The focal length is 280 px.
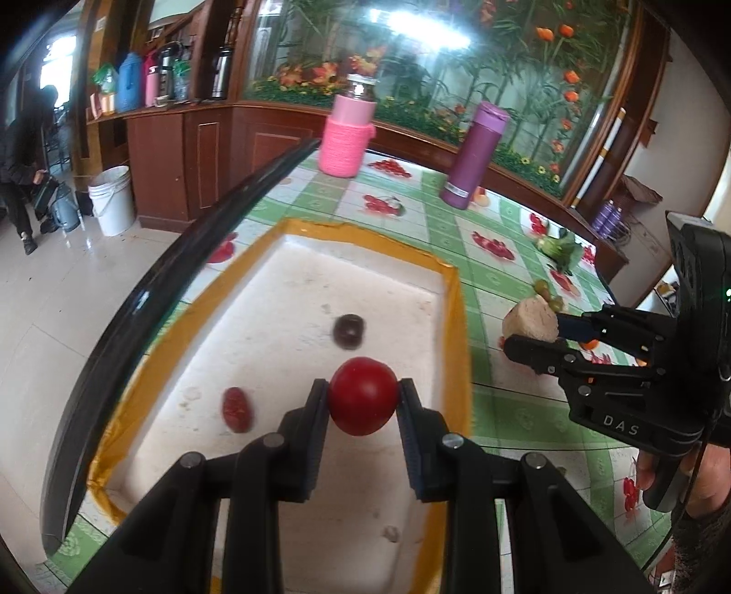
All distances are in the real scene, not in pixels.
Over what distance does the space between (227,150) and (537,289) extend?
1.434 m

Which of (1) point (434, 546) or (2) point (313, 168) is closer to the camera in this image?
(1) point (434, 546)

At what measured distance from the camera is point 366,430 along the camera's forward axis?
10.7cm

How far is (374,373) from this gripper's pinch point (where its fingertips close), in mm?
28

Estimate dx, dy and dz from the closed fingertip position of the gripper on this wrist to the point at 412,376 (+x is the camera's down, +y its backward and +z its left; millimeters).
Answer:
(15, -89, -41)

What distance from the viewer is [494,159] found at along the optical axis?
1.117 m

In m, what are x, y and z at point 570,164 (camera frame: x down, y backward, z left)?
(-0.818, -1.044, -1.137)

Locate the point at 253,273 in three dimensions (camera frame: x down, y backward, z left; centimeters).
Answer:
(-3.7, -24.1, 9.9)

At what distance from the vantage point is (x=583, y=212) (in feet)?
4.063

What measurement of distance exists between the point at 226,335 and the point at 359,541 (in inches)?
6.83

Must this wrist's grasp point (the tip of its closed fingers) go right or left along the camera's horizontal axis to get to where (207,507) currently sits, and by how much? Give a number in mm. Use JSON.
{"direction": "left", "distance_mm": 41}

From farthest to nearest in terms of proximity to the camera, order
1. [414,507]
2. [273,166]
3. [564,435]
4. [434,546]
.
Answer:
[273,166] → [564,435] → [414,507] → [434,546]

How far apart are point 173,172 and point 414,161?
46.61 inches

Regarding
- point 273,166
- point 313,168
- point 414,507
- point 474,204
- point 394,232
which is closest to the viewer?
point 414,507

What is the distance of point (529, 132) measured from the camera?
1.008 metres

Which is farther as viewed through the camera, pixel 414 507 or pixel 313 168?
pixel 313 168

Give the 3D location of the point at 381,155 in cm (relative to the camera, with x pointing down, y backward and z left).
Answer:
(-35.7, -55.5, -4.4)

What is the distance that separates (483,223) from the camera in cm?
48.4

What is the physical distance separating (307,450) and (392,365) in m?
0.155

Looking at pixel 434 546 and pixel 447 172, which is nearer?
pixel 434 546

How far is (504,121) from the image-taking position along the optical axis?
0.353 metres

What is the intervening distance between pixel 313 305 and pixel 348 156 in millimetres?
309

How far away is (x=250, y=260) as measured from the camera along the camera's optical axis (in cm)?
22.9

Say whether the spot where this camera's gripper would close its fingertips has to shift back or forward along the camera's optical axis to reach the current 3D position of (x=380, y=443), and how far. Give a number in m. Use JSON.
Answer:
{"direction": "forward", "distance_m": 0.047}

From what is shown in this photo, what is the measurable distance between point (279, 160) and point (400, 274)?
13.29 inches

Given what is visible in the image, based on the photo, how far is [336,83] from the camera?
923 mm

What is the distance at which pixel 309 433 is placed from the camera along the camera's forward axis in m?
0.080
